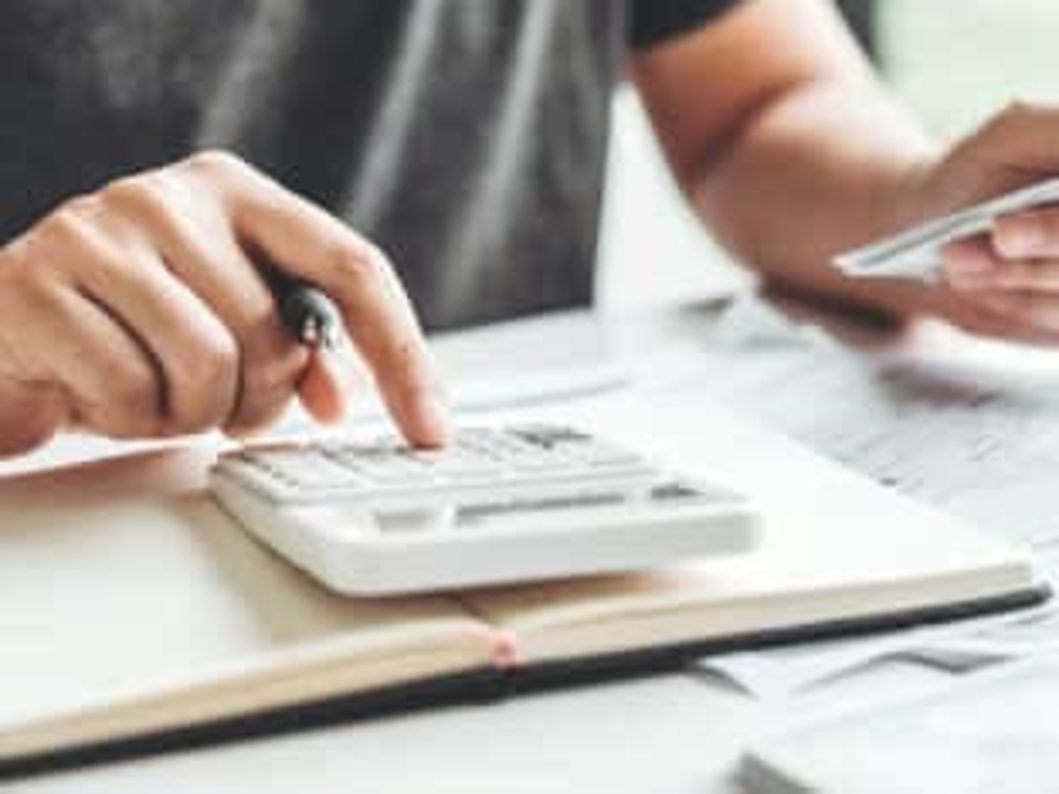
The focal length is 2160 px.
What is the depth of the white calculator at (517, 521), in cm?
59.8
